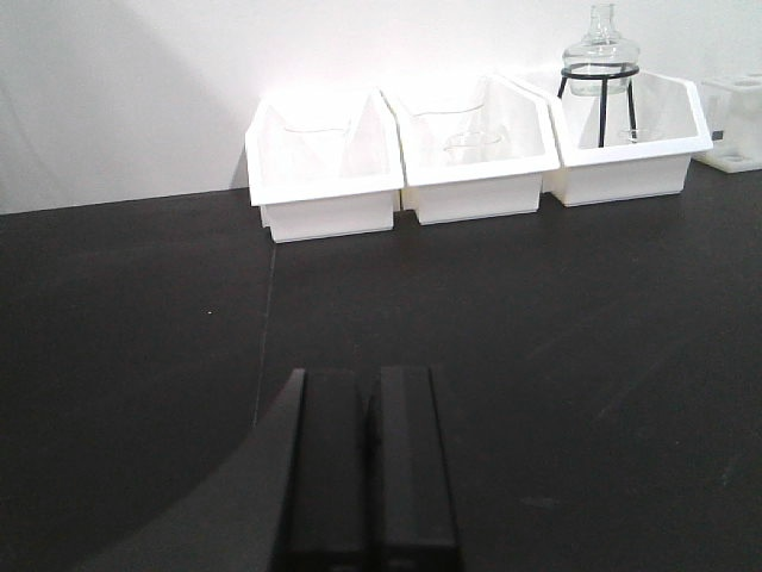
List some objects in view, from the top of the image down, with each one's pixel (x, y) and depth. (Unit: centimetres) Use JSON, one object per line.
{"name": "clear glass jug", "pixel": [601, 51], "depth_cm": 61.6}
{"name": "black metal stand", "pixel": [625, 70], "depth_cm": 61.8}
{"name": "white plastic container", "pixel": [732, 105], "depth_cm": 70.4}
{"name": "white plastic container", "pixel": [654, 160], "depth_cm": 61.8}
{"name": "white plastic container", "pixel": [319, 166], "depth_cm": 75.9}
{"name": "white plastic container", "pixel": [457, 178], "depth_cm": 59.4}

